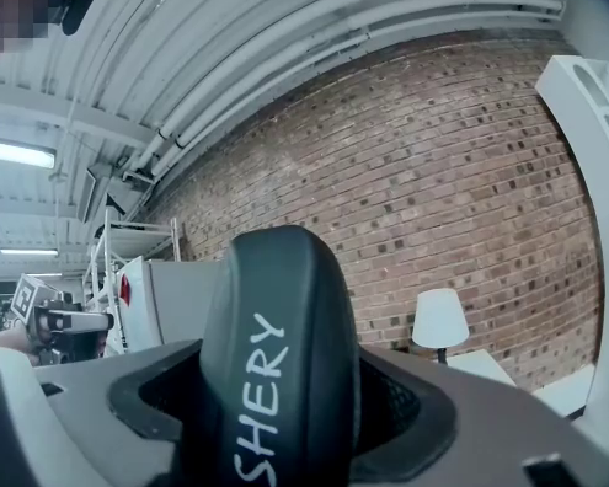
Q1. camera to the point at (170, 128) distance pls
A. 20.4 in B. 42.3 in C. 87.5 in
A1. B

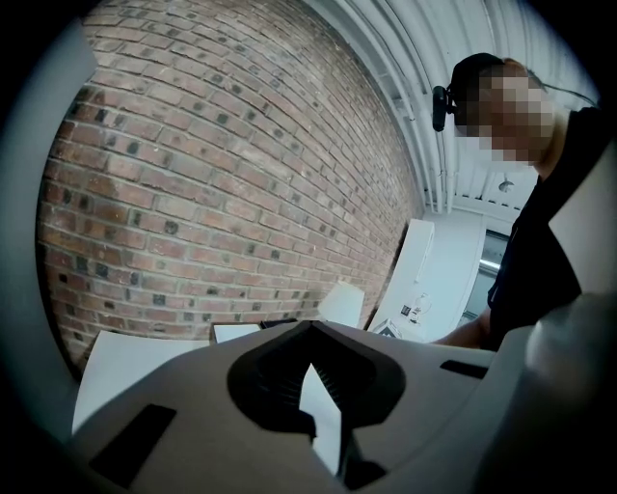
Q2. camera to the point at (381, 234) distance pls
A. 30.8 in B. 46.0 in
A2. B

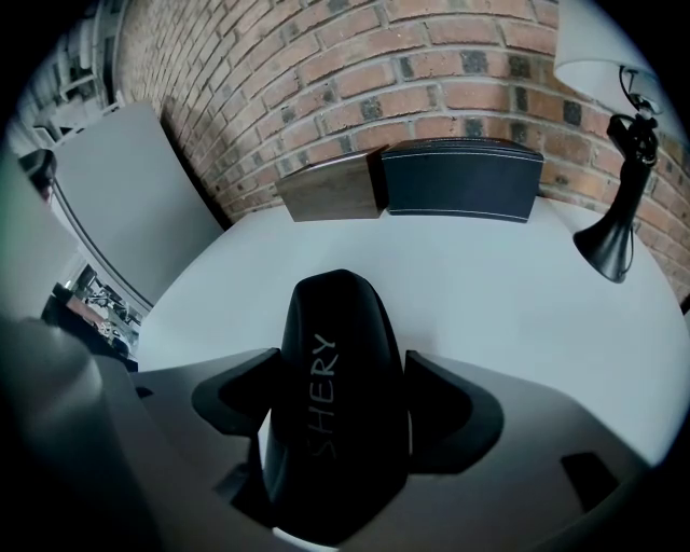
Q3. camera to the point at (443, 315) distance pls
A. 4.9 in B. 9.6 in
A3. A

